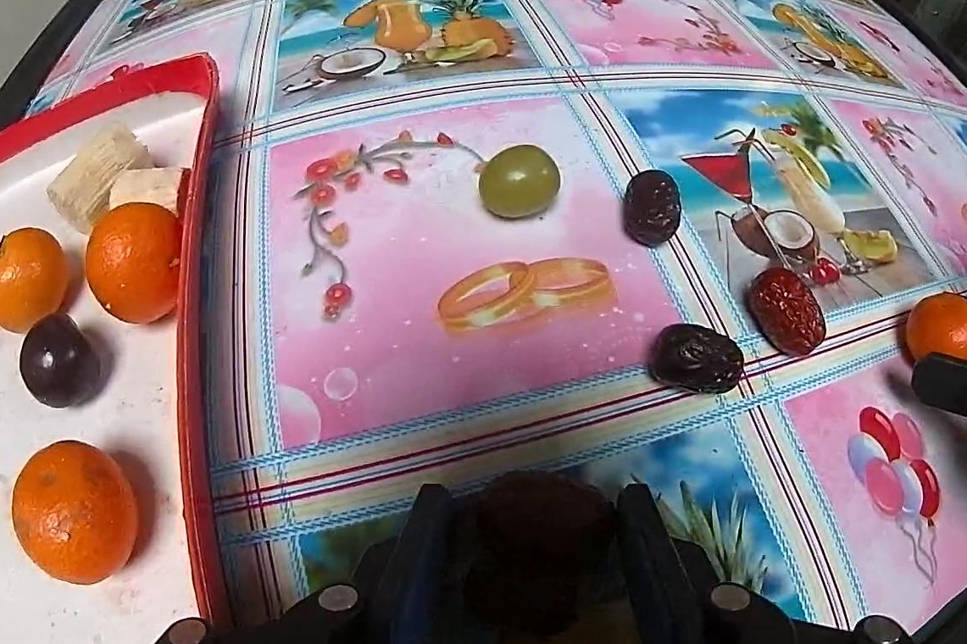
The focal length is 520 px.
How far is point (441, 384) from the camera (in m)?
0.142
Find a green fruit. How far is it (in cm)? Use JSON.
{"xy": [519, 181], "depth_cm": 15.7}
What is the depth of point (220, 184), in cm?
16.7
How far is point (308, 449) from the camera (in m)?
0.129
